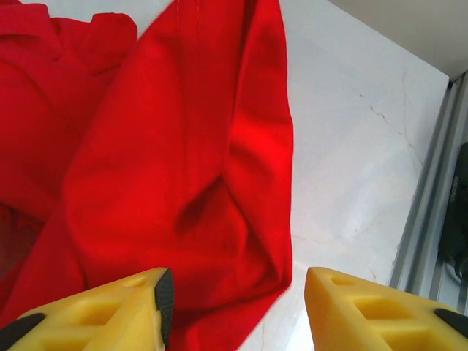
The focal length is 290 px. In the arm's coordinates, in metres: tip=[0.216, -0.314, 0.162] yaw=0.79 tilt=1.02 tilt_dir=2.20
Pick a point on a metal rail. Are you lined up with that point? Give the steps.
Metal rail: pixel (431, 212)
Spot straight below the gripper: (191, 320)
Offset right in the image ≈ 0.266 m
Offset up in the image ≈ 0.115 m
Image right, in the arm's axes = (cos(yaw), sin(yaw)) = (cos(0.79), sin(0.79)) = (0.704, 0.710)
Image up, in the arm's axes = (-sin(yaw), cos(yaw)) = (-0.710, 0.704)
Move = offset right · image right + offset up · image up = 0.266 · (0.704, 0.710) + 0.115 · (-0.710, 0.704) = (0.106, 0.270) m
Goal = tip + move = (0.216, -0.314) + (0.106, 0.270) = (0.322, -0.044) m
Length of the move = √(0.106² + 0.270²) = 0.290 m
Lined up (within 0.02 m)? 0.290 ≥ 0.02, so no
